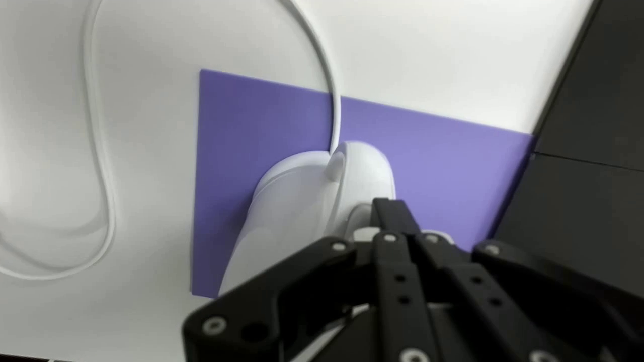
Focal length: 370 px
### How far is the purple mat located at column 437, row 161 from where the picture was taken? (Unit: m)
~0.335 meters

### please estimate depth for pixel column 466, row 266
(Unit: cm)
~10.4 centimeters

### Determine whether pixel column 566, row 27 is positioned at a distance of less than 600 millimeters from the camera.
yes

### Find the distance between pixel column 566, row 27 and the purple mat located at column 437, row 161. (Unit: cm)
~13.9 centimeters

